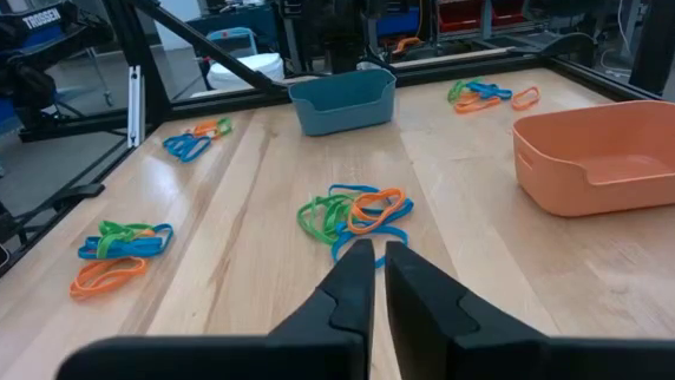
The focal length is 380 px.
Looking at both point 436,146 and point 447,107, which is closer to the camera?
point 436,146

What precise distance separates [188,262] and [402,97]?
17.88 inches

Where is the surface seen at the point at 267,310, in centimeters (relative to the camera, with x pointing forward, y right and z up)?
(28.5, -5.2, -9.0)

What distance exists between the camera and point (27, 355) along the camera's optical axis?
0.281 metres

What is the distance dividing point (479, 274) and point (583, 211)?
0.358 feet

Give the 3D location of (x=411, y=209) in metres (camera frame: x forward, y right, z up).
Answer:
(0.366, 0.071, -0.019)

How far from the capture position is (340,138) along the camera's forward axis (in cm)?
53.7

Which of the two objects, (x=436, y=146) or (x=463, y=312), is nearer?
(x=463, y=312)

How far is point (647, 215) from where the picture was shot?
31.0cm

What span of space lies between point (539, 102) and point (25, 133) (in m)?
0.910

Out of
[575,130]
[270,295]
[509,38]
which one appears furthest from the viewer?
[509,38]

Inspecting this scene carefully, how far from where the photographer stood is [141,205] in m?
0.455

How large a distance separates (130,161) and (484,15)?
127.43 inches

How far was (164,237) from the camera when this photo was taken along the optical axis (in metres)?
0.386

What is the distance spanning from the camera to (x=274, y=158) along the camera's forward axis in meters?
0.515

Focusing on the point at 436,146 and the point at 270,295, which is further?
the point at 436,146

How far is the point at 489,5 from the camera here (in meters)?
3.051

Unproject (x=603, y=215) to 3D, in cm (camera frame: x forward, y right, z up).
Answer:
(31.8, 22.6, -2.2)

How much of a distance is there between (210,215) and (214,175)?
100 millimetres

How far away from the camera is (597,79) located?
0.550 m

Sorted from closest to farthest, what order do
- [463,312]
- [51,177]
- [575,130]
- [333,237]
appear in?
[463,312] → [333,237] → [575,130] → [51,177]

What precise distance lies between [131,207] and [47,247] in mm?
89

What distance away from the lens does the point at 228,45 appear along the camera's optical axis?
259.0 cm
